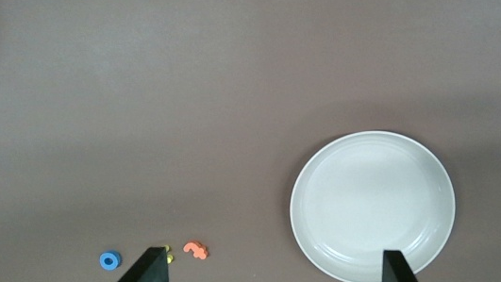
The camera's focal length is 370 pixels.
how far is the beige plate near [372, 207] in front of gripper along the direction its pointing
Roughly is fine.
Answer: 0.29 metres
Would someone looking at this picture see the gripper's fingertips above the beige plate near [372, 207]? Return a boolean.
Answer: false
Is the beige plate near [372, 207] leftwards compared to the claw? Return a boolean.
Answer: false
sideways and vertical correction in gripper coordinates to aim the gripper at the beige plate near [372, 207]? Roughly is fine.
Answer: right by 0.10 metres; down by 0.08 metres
